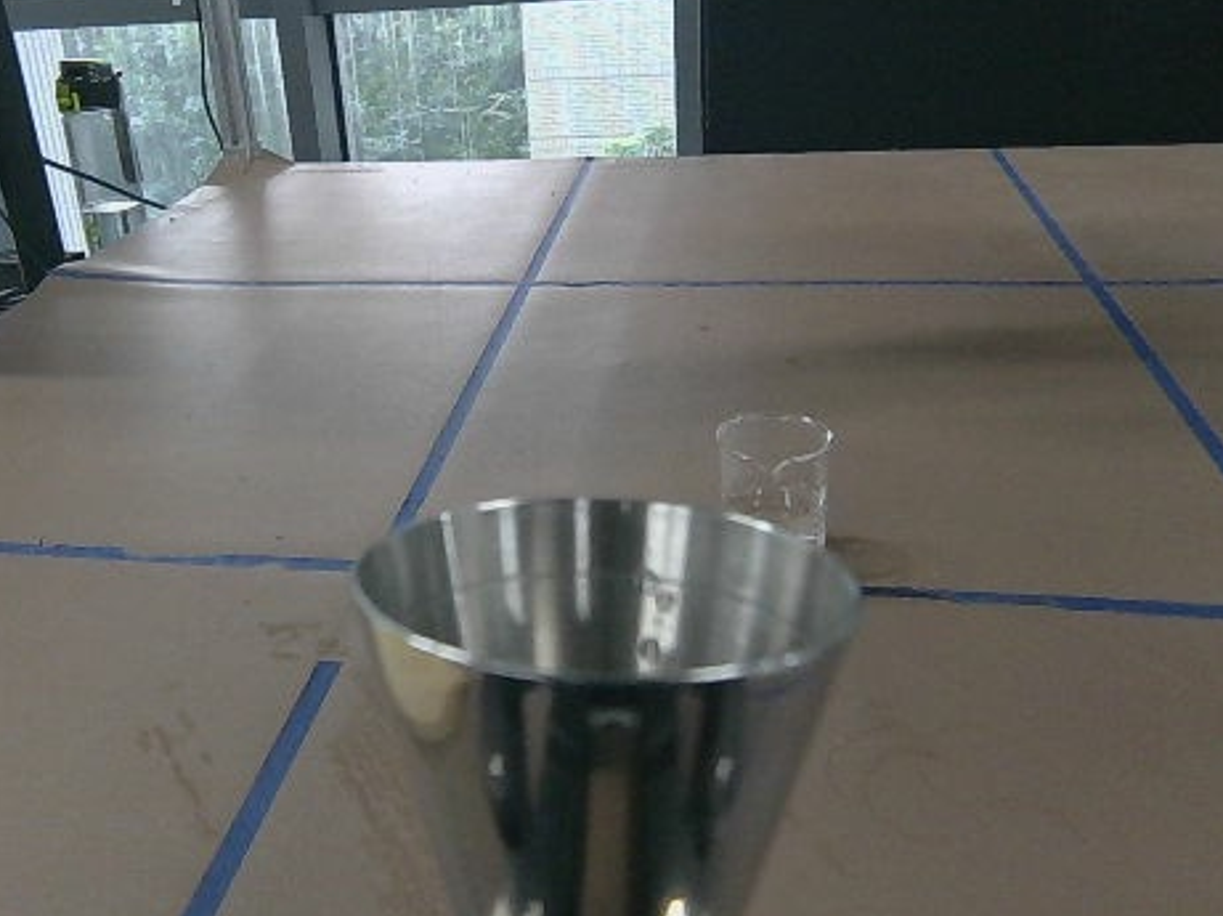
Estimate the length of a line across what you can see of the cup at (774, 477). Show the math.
Physical size: about 4.6 cm
Endpoints: (719, 473), (825, 481)
Apparent size = sqrt((825 - 719)^2 + (481 - 473)^2) = 106 px
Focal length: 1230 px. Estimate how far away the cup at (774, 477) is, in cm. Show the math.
Depth = focal length * physical size / apparent size = 1230 * 4.6 / 106 = 53.4 cm
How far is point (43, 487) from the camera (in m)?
0.675
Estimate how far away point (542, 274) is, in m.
0.956
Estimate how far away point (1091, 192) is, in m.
1.056
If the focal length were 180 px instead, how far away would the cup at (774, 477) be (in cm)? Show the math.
Depth = focal length * physical size / apparent size = 180 * 4.6 / 106 = 7.8 cm
